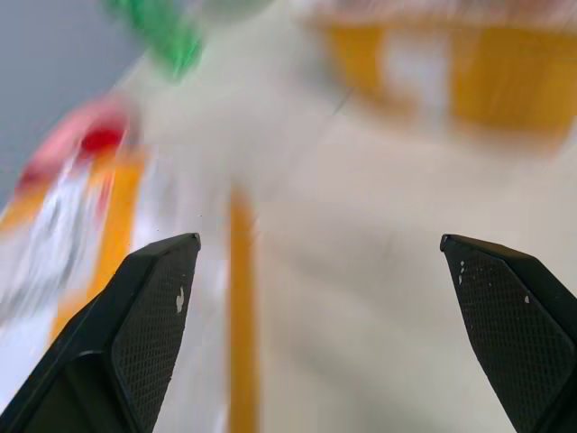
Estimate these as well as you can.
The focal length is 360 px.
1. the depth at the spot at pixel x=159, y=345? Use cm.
7.1
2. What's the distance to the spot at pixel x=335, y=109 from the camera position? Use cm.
30.4
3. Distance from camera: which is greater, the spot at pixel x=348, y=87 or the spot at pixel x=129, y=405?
spot at pixel x=348, y=87
